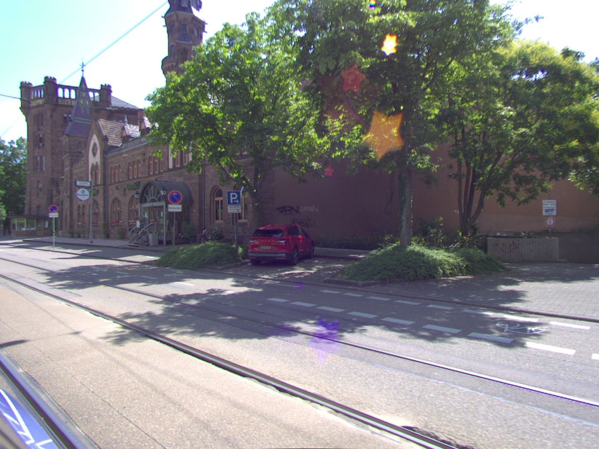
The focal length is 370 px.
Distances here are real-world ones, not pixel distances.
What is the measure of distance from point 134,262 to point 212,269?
6.17 metres

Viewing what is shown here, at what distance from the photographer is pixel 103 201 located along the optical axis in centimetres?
3736

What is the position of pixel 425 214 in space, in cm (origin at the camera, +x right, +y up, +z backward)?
(885, 69, -2600)

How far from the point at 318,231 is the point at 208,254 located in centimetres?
961

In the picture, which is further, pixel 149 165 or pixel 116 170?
pixel 116 170

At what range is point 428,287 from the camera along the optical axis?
30.1ft

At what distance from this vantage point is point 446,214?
2673 centimetres

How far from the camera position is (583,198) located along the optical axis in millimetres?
32071

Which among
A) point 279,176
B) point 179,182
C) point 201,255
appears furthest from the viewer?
point 179,182

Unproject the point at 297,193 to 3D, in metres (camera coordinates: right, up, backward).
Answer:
(-0.09, 1.82, -22.73)

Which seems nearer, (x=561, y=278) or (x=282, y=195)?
(x=561, y=278)

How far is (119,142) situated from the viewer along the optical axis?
1539 inches

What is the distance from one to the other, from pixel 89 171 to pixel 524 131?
40700 mm

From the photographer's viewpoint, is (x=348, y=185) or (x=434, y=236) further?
(x=348, y=185)

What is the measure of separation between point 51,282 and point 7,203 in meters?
88.0

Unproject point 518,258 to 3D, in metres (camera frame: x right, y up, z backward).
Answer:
(8.61, -1.29, -14.40)

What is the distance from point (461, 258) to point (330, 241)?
1266 cm

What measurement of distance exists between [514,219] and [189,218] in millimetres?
25085

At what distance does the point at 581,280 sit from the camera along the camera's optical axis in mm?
9368

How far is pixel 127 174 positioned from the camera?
113 feet

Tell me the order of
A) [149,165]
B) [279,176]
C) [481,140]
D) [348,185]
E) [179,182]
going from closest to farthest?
[481,140] → [279,176] → [348,185] → [179,182] → [149,165]

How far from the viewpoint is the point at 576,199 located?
104 ft

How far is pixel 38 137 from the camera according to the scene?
58.9 meters
